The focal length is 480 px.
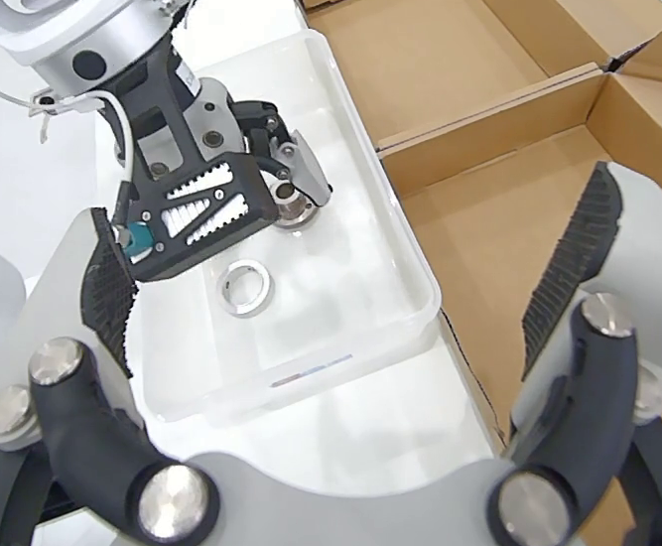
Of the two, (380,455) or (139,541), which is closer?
(139,541)

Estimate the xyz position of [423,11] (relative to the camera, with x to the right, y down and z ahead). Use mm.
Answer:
(105, -311, 524)

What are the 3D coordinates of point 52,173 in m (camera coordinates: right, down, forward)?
(-0.864, -0.303, 1.474)

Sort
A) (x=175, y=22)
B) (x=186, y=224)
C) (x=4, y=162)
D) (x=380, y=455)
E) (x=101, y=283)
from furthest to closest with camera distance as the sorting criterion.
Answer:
1. (x=4, y=162)
2. (x=380, y=455)
3. (x=175, y=22)
4. (x=186, y=224)
5. (x=101, y=283)

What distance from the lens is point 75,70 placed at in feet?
0.73

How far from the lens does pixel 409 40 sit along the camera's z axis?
51.2cm

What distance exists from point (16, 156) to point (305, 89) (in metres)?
1.47

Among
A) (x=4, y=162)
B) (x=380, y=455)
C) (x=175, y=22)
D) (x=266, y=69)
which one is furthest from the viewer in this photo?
(x=4, y=162)

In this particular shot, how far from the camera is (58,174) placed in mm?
1467

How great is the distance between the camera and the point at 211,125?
0.907 feet

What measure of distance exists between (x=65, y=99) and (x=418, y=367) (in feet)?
0.98

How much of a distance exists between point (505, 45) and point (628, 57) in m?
0.15

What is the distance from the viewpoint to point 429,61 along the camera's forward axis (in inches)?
19.44

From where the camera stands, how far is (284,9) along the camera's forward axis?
1.922 ft

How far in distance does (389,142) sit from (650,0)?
476 millimetres

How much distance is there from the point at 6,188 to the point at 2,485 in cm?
174.6

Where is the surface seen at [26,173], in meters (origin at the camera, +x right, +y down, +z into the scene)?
(-0.962, -0.309, 1.505)

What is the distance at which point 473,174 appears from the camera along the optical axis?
16.90 inches

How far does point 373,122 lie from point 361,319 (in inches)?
8.07

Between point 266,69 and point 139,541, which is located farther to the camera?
point 266,69

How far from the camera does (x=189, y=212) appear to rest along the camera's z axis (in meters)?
0.21

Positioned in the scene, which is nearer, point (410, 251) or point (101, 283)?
point (101, 283)

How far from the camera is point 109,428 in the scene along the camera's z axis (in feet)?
0.26
